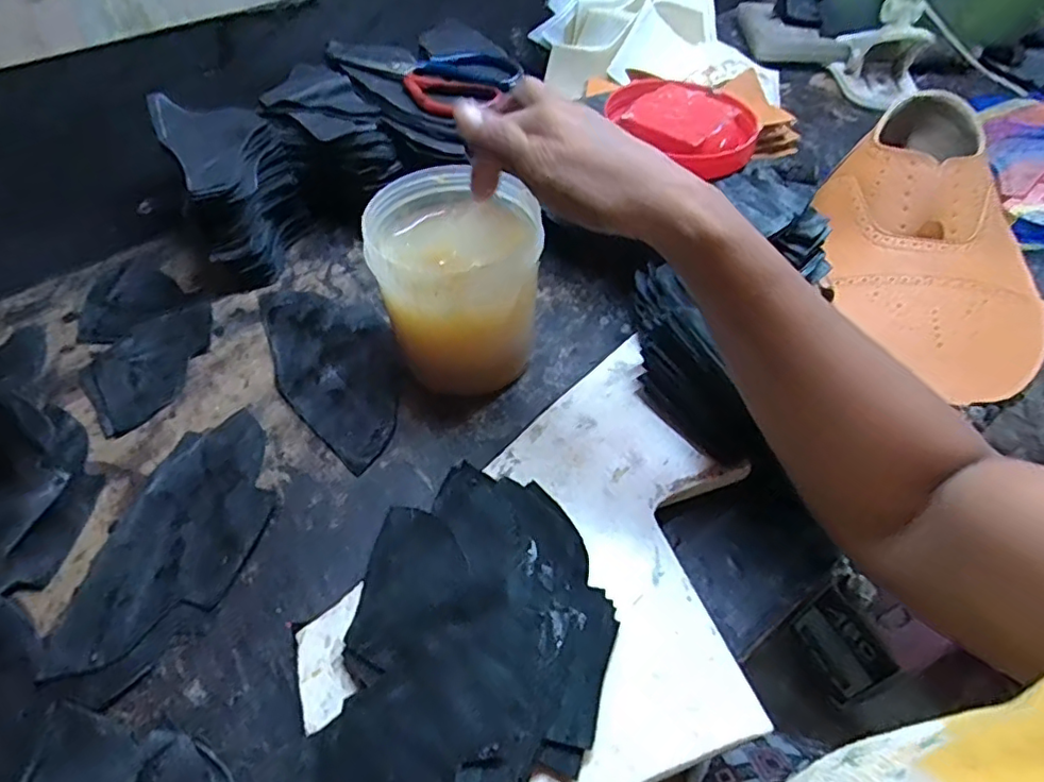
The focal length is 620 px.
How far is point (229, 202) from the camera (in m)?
0.514
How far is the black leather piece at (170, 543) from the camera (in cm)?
40.3
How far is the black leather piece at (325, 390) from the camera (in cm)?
49.8
